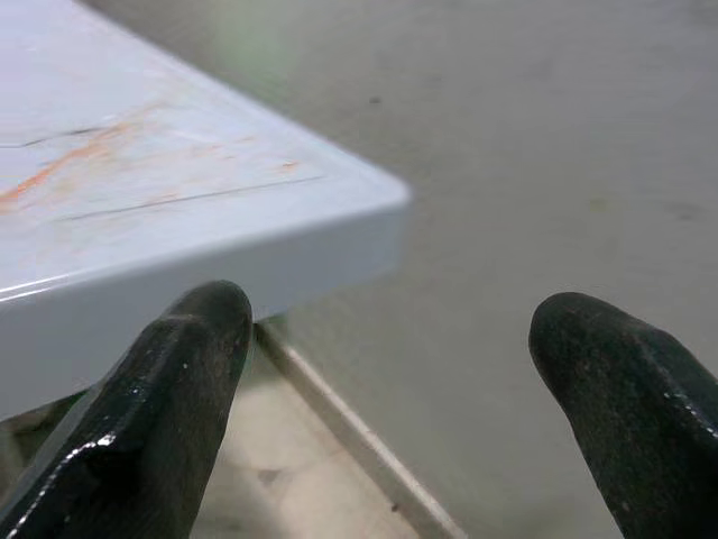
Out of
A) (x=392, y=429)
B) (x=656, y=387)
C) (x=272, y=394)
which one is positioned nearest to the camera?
(x=656, y=387)

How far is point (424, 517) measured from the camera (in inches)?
30.97

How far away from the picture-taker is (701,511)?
60 millimetres

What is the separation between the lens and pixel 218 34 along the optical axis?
35.04 inches

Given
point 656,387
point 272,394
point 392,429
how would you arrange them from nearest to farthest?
point 656,387 → point 392,429 → point 272,394

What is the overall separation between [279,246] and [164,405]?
12.4 cm

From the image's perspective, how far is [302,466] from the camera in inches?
34.15

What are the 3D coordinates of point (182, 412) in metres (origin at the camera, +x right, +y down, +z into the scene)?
(-0.027, 0.021, 0.067)

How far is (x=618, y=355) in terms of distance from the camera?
7.5 cm

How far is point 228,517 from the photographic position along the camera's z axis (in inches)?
30.81

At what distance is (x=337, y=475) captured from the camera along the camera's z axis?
86.6cm

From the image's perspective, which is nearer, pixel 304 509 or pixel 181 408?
pixel 181 408

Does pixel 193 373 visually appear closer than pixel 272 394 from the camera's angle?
Yes

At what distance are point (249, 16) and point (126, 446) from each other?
929 millimetres

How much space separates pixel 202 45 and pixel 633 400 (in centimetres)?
106.4

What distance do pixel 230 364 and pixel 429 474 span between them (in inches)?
30.14

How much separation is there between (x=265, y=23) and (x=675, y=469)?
0.910 meters

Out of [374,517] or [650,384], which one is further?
[374,517]

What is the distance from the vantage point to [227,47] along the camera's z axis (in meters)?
0.883

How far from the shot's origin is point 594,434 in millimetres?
79

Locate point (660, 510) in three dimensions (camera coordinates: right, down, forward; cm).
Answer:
(4.2, 3.4, 6.4)

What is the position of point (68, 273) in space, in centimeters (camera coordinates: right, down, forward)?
(-9.0, 0.0, 13.8)

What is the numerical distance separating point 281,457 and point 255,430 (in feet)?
0.255
